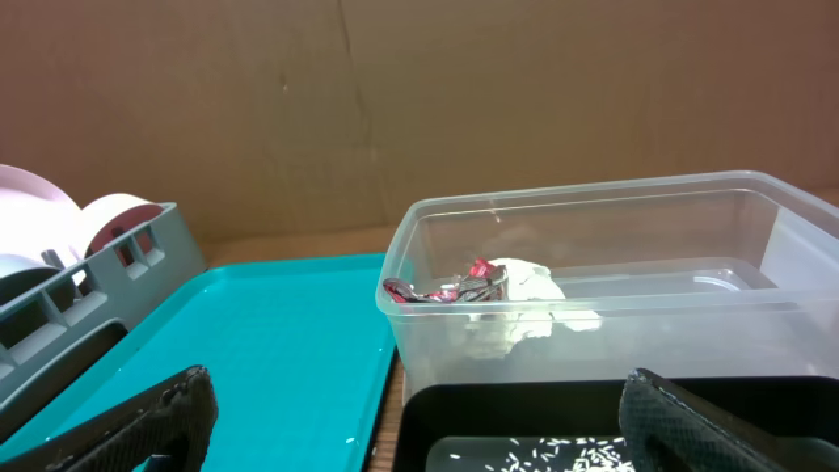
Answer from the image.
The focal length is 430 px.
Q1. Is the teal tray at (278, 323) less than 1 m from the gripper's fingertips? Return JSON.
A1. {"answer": true}

